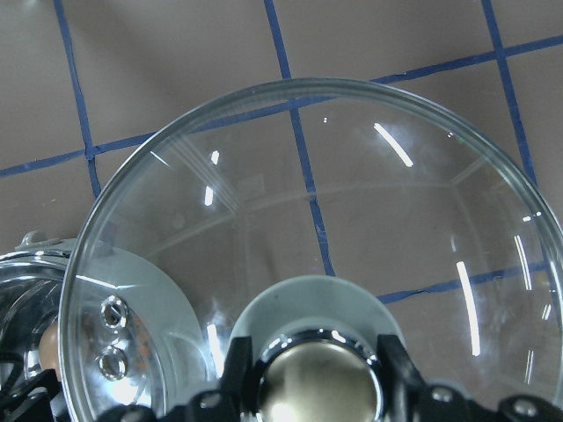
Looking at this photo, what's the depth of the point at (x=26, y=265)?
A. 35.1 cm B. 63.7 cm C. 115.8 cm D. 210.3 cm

A

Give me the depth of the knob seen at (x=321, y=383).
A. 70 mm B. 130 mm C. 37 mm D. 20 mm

B

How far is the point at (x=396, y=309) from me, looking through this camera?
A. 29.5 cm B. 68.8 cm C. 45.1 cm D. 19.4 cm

C

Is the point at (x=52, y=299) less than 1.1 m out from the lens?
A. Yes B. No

A

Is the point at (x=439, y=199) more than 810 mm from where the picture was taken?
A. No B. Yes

A

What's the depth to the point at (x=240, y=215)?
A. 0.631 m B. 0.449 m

B

